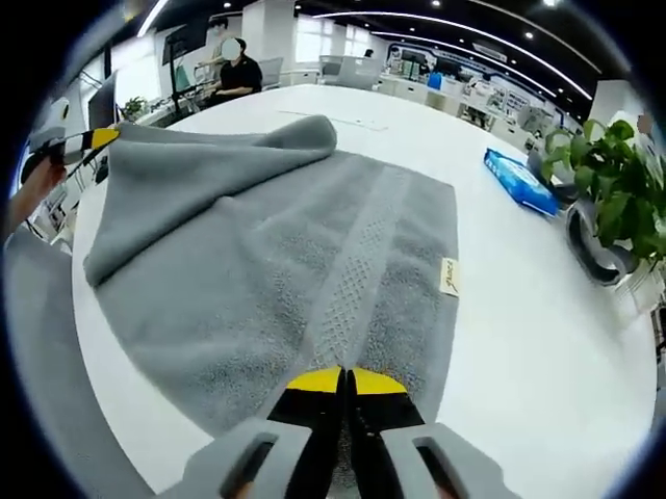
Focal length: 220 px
How far apart are the surface at (175,265) and the surface at (321,111) in real space, point to point? Answer in centimeters.
50.2 cm.
depth from camera for the surface at (293,284)
Answer in centimeters.
14.1 cm.
I need to know: is the surface at (175,265) over 8 cm from the camera?
Yep.
Measure how far the surface at (395,248) and the surface at (186,313) are from each other. Answer in centimeters.
16.3 cm.
